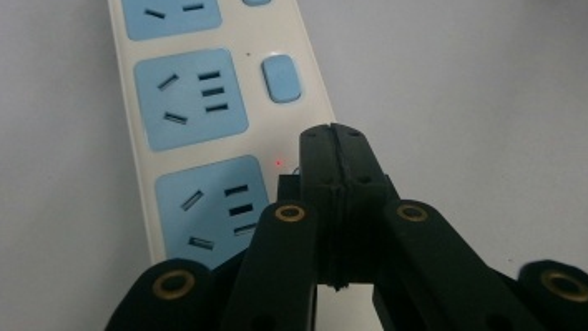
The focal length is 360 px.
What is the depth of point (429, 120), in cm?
17.2
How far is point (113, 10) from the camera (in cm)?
13.4
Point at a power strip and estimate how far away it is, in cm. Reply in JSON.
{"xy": [223, 87], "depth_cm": 13.0}
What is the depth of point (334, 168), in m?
0.086
